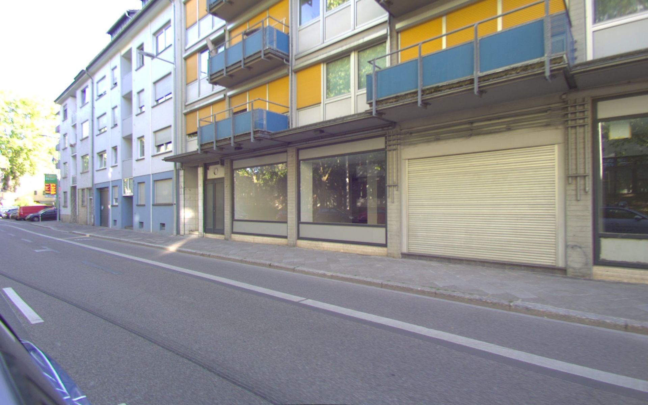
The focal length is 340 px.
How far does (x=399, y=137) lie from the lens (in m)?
8.97

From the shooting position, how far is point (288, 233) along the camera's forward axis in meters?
11.8

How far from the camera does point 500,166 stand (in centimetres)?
742

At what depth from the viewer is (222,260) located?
10.4 meters

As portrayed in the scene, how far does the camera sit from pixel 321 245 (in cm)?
1088

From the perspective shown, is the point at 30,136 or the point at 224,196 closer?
the point at 224,196

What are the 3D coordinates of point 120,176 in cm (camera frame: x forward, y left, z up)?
(2322, 1371, 169)

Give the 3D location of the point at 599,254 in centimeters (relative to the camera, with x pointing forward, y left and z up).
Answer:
(631, -526, -96)

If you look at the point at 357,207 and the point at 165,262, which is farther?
the point at 357,207

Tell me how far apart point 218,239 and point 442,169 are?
10255 mm

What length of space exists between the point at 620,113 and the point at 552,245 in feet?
8.65

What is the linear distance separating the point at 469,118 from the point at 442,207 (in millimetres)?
2119

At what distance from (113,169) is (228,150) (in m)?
16.0

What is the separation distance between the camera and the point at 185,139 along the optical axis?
1706 cm

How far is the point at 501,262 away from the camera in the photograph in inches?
292

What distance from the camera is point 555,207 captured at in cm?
678

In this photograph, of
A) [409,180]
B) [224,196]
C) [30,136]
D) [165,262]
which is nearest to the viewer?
[409,180]

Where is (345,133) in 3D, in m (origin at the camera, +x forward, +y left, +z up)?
(10.16, -0.81, 1.99)

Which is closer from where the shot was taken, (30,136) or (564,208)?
(564,208)

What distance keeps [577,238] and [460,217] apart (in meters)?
2.24

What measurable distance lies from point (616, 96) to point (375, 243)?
595cm

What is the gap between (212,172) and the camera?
1543cm

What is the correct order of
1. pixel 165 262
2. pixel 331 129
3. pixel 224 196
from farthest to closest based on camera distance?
pixel 224 196
pixel 165 262
pixel 331 129
